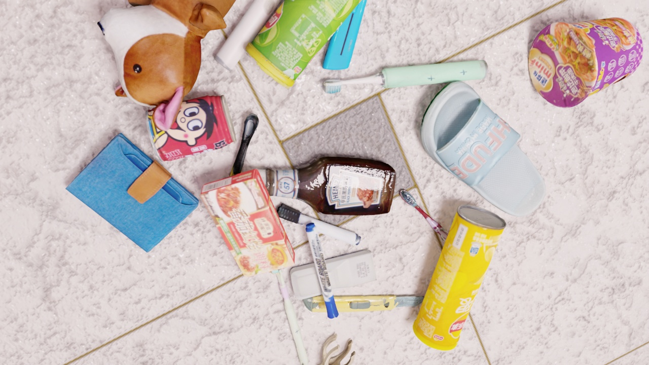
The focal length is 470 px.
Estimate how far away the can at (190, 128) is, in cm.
56.6
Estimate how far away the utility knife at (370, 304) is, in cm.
71.9
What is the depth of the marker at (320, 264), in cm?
65.8
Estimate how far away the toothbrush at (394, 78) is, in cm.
61.5
